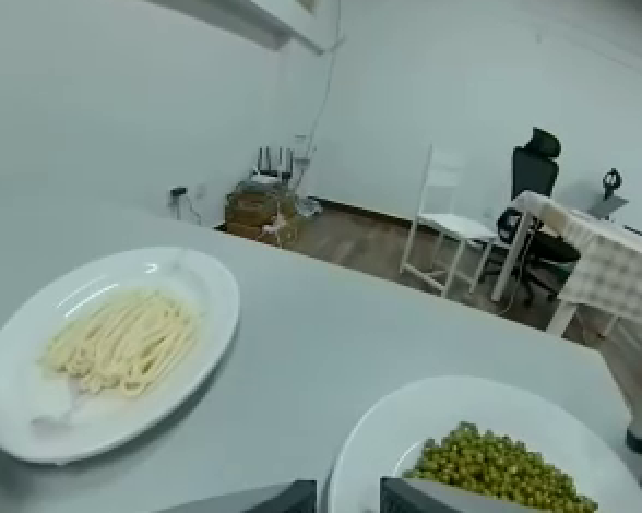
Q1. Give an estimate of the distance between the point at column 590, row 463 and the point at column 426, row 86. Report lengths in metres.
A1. They're about 3.202 m apart.

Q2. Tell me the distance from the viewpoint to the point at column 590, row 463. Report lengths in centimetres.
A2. Roughly 11.1 cm from the viewpoint.

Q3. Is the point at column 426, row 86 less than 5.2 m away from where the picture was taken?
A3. yes

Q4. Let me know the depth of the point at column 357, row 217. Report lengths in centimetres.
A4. 328.8 cm, roughly.

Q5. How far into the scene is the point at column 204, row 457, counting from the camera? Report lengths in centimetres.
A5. It's 11.1 cm away.

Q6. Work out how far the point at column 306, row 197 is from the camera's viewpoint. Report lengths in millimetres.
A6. About 3329 mm.

